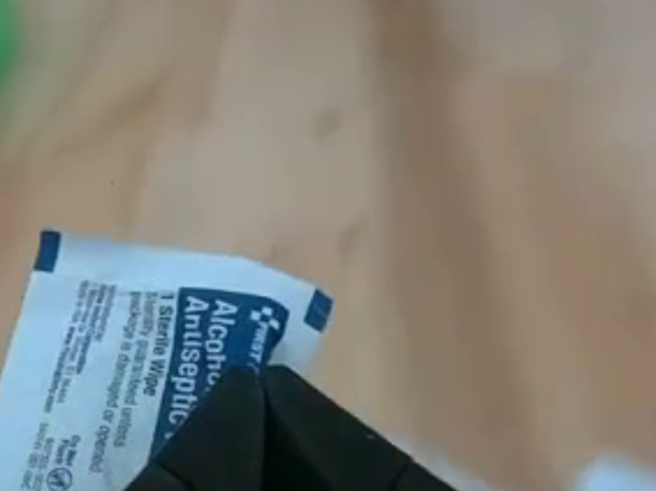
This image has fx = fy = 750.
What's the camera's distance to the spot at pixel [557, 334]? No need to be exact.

23 cm

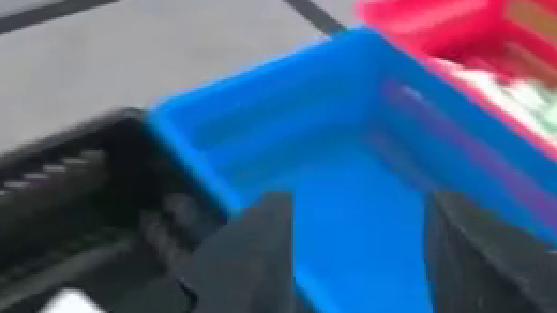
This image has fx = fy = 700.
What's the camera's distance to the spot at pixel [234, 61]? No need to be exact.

180 cm

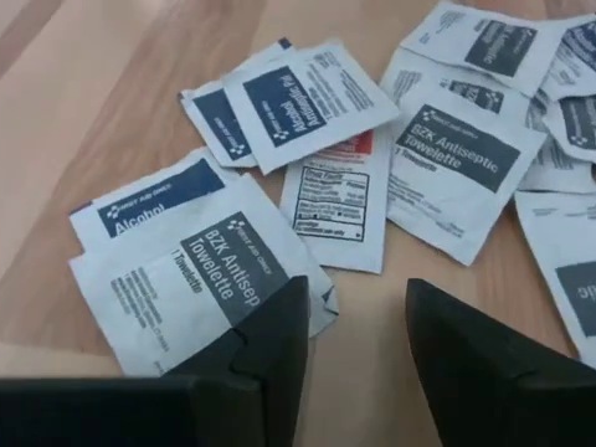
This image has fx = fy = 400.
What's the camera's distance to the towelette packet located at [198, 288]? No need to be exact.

11 cm

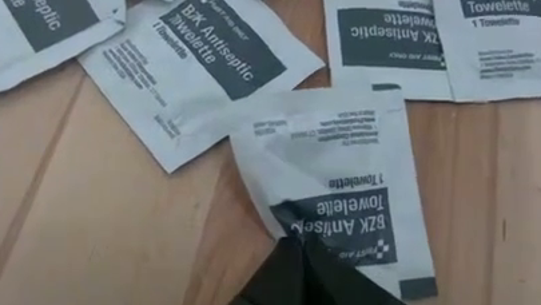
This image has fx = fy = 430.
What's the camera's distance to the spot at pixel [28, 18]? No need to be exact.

13 cm

